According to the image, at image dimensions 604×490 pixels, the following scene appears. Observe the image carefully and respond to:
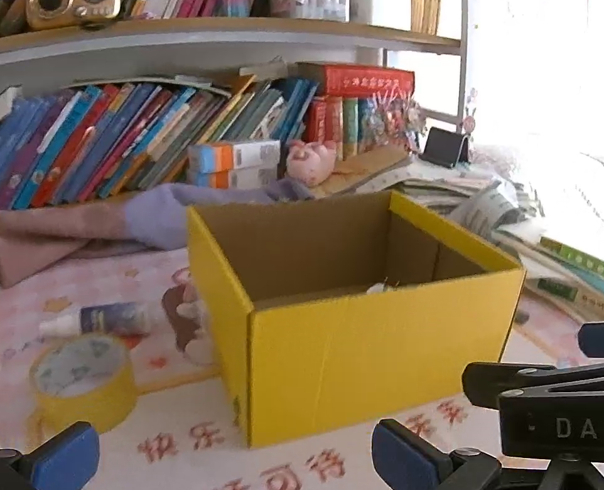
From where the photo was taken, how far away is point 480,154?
1.20 meters

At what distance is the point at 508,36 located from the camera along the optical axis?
4.094 feet

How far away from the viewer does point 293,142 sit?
2.710ft

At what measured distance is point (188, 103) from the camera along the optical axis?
0.75 meters

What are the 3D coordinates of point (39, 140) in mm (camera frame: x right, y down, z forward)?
(-409, -182, 654)

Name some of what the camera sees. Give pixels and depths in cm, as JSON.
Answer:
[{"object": "small bottle", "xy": [110, 320], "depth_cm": 42.4}]

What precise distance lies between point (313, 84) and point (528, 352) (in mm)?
592

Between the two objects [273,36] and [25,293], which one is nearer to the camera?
[25,293]

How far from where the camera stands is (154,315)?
48.3 centimetres

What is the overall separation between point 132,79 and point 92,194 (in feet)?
0.67

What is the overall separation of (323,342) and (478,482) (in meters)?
0.23

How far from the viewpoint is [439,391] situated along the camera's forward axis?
0.38m

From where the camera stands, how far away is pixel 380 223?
1.782 feet

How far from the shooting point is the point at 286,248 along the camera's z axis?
0.51 metres

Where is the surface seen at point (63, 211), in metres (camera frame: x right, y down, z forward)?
(-0.326, -0.054, 0.588)

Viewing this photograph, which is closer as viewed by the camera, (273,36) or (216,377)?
(216,377)

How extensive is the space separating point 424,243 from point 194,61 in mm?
635

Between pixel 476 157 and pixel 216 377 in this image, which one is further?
pixel 476 157
